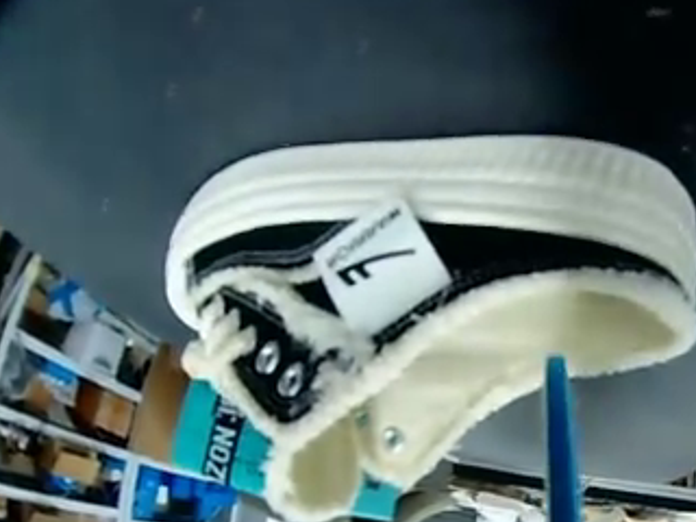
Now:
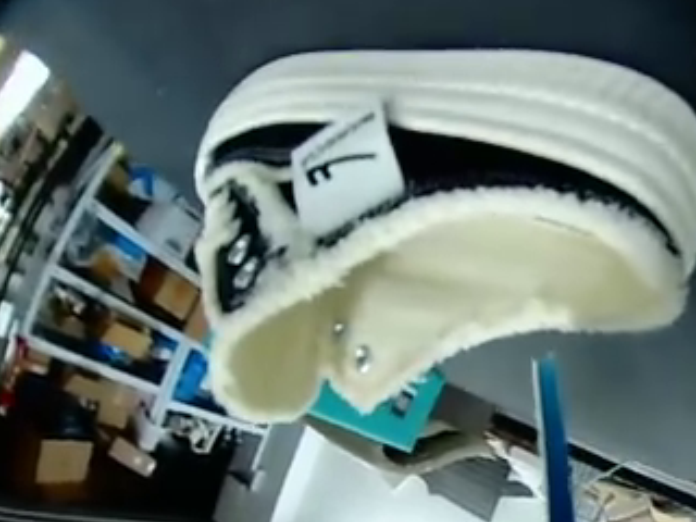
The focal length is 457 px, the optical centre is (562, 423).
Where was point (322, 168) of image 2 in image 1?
[357, 267]
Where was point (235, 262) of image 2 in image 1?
[269, 370]
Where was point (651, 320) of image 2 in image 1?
[668, 354]
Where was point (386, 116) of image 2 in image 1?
[411, 210]
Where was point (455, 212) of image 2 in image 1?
[512, 295]
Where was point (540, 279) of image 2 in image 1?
[554, 336]
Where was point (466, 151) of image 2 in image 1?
[503, 239]
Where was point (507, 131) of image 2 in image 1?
[539, 218]
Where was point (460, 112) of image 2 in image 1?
[487, 202]
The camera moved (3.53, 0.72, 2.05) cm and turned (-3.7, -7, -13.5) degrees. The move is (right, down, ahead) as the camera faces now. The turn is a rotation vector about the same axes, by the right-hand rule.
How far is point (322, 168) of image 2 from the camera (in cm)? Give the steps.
In image 1: (357, 267)
Lens distortion: too large to triangulate
Depth by eye ~ 10.1 cm
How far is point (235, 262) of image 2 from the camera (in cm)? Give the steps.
In image 1: (269, 370)
Lens distortion: too large to triangulate
Depth by eye ~ 11.5 cm
